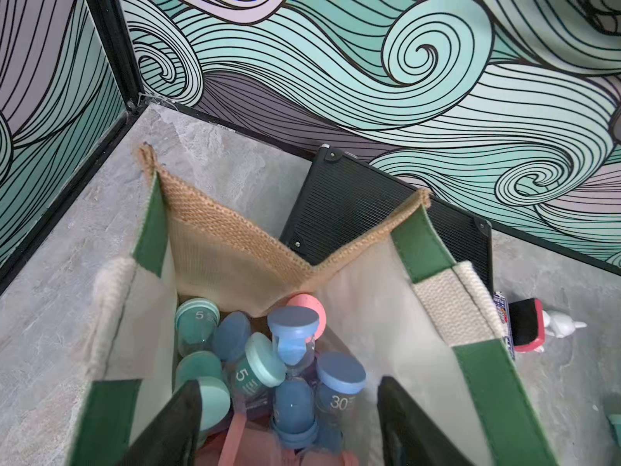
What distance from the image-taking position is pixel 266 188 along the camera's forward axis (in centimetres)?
42.4

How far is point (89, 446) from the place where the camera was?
0.075 meters

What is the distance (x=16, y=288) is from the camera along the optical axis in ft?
0.883

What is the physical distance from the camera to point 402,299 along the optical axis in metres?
0.183

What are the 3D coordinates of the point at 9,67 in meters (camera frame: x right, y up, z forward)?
(-0.338, 0.174, 0.267)

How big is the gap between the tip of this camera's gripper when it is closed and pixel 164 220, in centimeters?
9.1

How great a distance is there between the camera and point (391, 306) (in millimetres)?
193

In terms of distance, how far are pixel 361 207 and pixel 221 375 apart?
0.880ft

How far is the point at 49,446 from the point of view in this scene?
0.225 metres

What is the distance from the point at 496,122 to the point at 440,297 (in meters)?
0.380

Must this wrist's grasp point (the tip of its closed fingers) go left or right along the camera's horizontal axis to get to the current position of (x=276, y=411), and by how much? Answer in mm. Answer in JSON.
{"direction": "left", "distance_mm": 20}

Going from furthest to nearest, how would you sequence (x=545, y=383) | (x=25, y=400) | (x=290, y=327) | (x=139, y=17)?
(x=545, y=383) → (x=139, y=17) → (x=25, y=400) → (x=290, y=327)

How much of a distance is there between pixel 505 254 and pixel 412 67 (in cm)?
35.4

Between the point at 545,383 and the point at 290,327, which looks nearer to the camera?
the point at 290,327

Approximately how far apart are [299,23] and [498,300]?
1.580 ft

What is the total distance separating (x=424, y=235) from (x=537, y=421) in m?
0.095

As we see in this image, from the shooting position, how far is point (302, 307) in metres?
0.229

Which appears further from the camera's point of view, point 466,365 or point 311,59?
point 311,59

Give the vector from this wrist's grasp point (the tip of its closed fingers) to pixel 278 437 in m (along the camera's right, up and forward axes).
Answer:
(-0.017, -0.096, 0.104)

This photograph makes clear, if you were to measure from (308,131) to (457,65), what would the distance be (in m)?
0.231

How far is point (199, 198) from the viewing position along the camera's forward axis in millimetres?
114

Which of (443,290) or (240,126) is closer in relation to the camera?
(443,290)

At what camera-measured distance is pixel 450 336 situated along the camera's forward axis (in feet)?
0.524

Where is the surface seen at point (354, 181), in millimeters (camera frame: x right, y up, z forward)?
(63, 72, 400)

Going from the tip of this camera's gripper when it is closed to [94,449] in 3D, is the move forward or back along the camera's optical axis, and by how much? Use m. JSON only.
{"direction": "back", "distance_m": 0.017}

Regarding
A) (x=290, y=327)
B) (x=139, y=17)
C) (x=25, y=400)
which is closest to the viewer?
(x=290, y=327)

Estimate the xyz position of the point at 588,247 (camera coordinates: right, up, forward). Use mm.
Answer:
(568, -29, 587)
